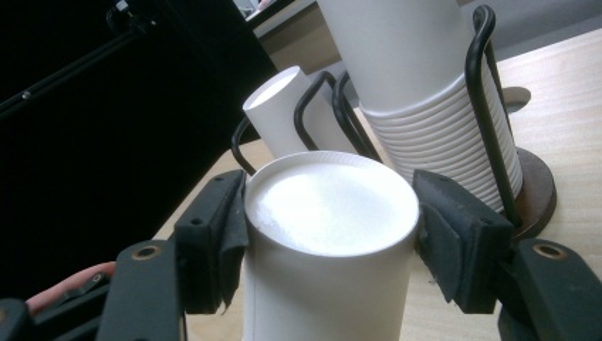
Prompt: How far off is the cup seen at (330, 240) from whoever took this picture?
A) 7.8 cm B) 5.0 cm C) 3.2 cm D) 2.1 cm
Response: A) 7.8 cm

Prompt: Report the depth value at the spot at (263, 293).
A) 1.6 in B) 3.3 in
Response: B) 3.3 in

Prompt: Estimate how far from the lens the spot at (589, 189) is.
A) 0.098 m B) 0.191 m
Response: B) 0.191 m

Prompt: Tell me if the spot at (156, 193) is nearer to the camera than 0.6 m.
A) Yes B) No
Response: B) No

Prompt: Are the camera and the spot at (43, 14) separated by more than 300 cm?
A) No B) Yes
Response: A) No

